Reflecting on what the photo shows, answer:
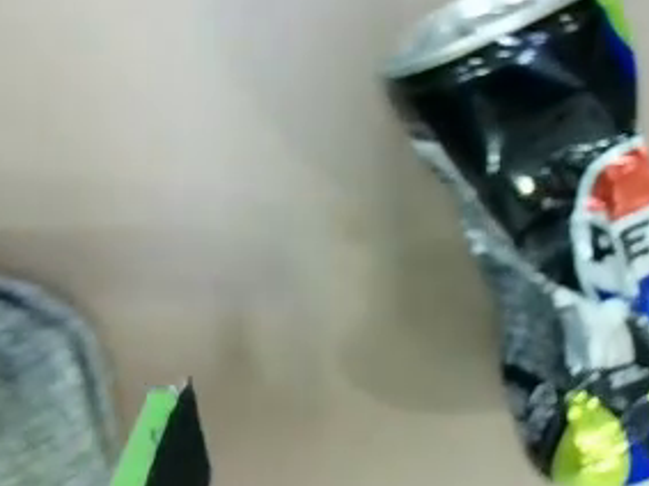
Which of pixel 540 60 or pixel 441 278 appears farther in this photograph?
pixel 441 278

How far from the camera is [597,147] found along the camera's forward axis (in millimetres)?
143

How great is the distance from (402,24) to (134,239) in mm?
81

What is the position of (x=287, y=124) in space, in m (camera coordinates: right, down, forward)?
(-0.009, -0.027, 0.191)

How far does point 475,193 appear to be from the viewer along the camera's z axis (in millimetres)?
160

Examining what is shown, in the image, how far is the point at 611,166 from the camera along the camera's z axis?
14.4cm

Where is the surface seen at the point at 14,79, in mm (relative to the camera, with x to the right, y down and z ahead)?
(-73, -38, 186)

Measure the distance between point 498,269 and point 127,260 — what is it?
0.290ft

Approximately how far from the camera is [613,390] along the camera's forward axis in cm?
16.4

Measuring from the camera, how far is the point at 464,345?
0.210 m

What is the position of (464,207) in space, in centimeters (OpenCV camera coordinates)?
(3.0, -0.8, 18.1)

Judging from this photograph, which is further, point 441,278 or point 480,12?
point 441,278

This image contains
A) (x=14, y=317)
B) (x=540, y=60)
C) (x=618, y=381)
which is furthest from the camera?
(x=14, y=317)

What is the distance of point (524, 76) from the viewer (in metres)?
0.139

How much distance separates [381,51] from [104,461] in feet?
0.398

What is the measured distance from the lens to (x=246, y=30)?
0.184 meters

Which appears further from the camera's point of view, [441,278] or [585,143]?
[441,278]

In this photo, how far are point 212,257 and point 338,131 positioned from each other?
0.043 metres

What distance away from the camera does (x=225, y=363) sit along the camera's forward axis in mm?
211

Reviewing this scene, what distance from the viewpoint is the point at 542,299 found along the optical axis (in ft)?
0.562

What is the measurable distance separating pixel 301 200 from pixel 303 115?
0.020 m

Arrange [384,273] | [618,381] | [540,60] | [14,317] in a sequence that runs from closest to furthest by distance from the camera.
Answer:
[540,60], [618,381], [14,317], [384,273]
